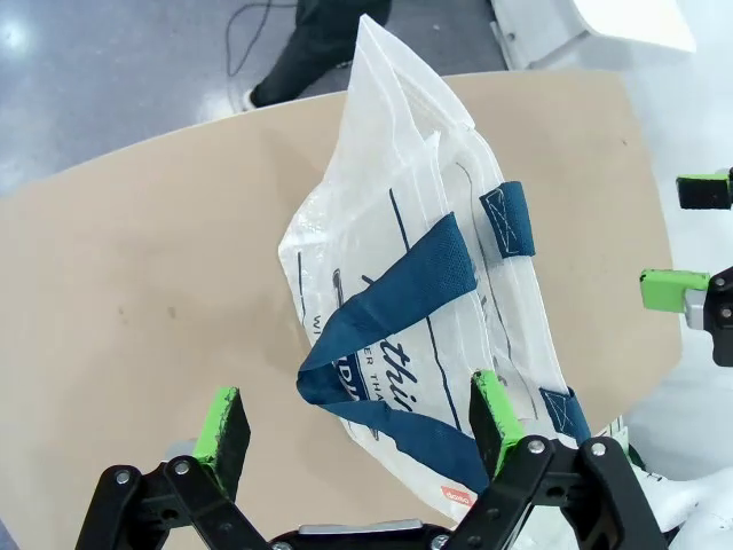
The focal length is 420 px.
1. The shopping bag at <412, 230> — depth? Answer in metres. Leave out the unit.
0.21
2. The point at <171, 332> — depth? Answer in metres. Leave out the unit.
0.41
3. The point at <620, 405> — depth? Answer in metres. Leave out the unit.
0.59
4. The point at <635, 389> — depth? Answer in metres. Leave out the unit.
0.61
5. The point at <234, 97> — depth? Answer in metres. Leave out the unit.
1.25
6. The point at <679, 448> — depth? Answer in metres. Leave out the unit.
1.00
